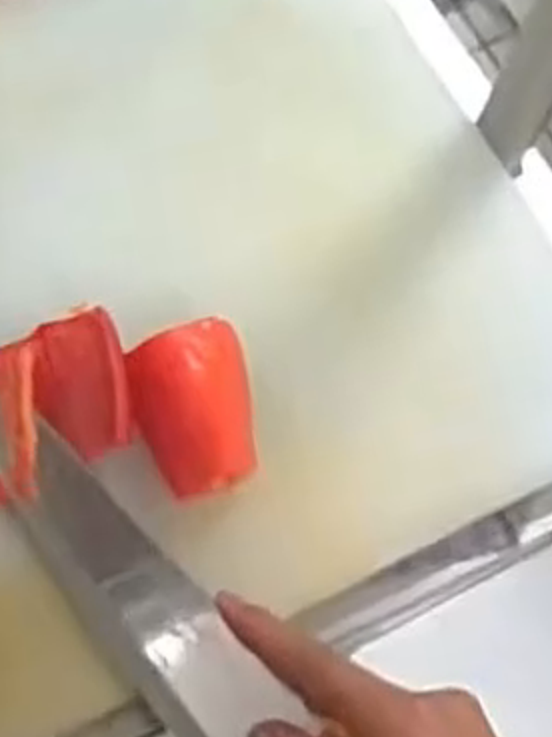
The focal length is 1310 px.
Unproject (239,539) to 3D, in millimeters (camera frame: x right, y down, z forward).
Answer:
(-16, 72, 565)

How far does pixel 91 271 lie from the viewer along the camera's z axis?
2.001 ft

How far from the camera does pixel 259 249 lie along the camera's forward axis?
62.0cm

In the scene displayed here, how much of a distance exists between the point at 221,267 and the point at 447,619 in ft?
3.283

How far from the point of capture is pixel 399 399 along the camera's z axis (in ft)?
1.971

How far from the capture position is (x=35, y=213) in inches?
24.28

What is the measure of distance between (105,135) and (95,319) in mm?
118

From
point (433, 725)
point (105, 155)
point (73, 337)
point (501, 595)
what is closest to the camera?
point (433, 725)

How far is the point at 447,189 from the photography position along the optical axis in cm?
64.5

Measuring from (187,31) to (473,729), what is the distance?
0.360 metres

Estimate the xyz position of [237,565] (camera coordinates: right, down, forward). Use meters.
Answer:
(-0.017, 0.082, 0.558)

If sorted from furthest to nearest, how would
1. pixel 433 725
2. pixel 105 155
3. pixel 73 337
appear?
pixel 105 155
pixel 73 337
pixel 433 725

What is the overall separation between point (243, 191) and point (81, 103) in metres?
0.094

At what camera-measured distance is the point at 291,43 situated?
2.158ft

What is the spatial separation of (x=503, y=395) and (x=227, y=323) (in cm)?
13.4

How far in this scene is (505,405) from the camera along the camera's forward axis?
0.615 m

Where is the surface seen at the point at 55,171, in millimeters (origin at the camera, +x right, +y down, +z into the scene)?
(-107, -96, 624)

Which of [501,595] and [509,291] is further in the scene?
[501,595]

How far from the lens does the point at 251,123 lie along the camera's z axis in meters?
0.641

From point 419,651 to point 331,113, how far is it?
979 millimetres

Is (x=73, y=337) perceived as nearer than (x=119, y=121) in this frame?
Yes

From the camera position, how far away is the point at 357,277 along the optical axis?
62.0cm

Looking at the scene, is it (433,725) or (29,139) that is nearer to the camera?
(433,725)
